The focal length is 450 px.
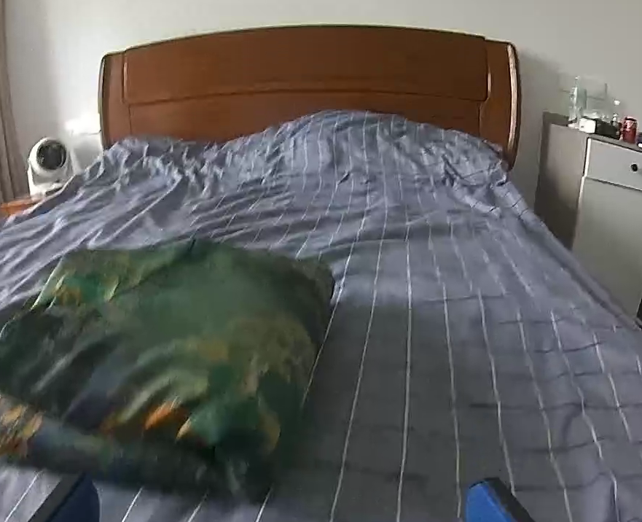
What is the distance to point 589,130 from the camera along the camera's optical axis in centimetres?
146.7

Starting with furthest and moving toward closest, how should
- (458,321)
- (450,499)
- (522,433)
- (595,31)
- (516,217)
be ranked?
(595,31), (516,217), (458,321), (522,433), (450,499)

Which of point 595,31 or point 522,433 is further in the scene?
point 595,31

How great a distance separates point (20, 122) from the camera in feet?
6.85

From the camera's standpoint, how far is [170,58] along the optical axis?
1.77m

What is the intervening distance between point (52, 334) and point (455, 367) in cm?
34.0

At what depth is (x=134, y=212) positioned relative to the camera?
103.1 cm

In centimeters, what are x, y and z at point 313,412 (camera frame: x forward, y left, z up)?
(33.2, 0.5, -11.6)

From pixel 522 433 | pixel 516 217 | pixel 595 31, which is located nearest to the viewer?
pixel 522 433

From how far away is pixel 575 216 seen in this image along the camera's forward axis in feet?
4.84

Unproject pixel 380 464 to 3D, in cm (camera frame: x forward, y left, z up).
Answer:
(27.8, -4.2, -13.5)

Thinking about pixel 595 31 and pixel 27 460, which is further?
pixel 595 31

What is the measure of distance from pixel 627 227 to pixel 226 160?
1.50 metres

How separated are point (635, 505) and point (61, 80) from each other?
8.669 feet

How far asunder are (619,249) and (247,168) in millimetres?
1398

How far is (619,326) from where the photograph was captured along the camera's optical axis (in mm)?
484

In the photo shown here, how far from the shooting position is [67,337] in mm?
277

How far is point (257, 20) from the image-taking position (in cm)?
180.1

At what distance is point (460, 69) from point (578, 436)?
1.68 meters

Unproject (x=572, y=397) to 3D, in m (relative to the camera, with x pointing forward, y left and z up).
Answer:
(0.347, -0.231, -0.112)

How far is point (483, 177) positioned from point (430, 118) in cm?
55.6

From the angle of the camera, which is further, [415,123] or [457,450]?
[415,123]

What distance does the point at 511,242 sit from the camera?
0.83 m
